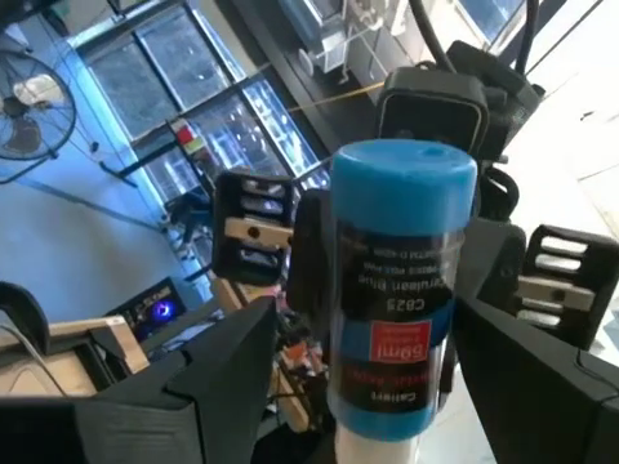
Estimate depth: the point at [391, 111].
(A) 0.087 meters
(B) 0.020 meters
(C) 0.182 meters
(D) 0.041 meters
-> (C)
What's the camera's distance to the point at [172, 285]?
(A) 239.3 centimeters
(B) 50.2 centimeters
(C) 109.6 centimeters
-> (A)
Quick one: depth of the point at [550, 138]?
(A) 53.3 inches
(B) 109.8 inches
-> (B)
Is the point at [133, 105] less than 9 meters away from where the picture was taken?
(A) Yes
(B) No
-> (A)
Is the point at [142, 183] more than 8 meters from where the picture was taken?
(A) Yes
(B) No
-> (B)
